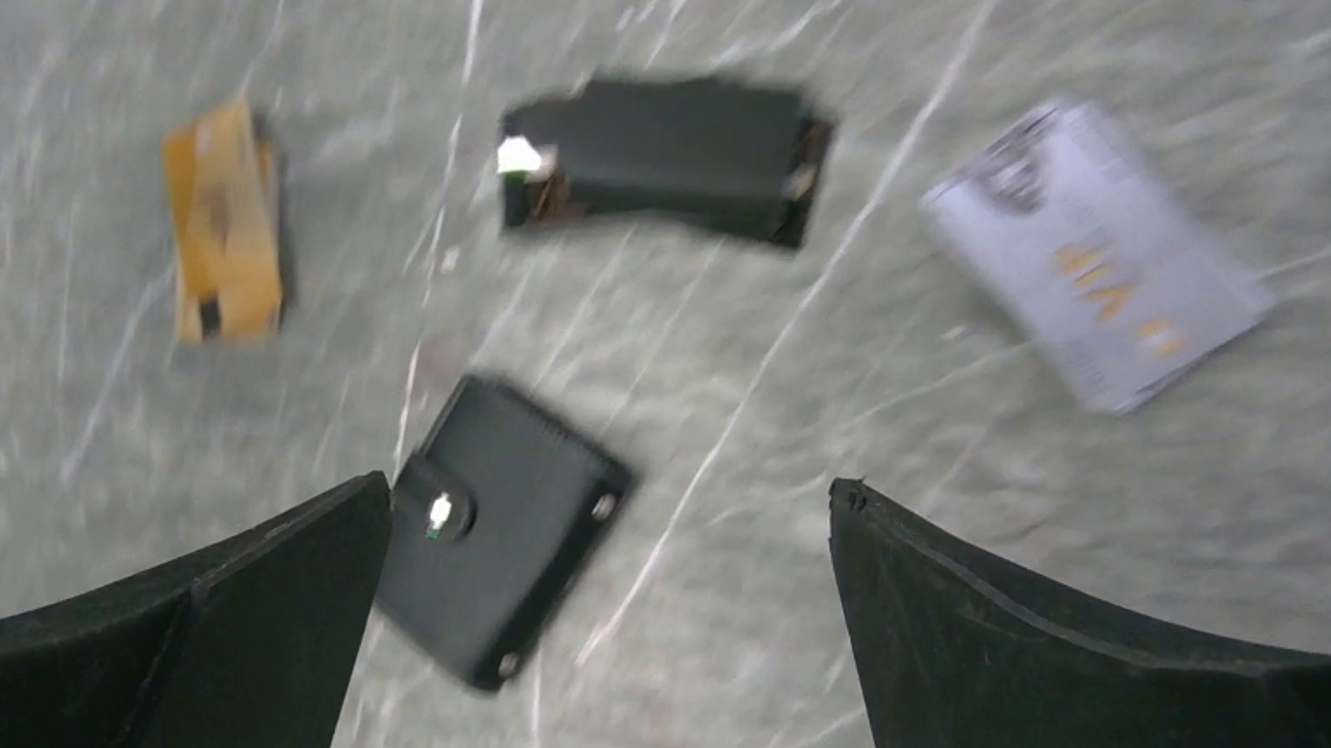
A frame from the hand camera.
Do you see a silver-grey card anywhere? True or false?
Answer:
true
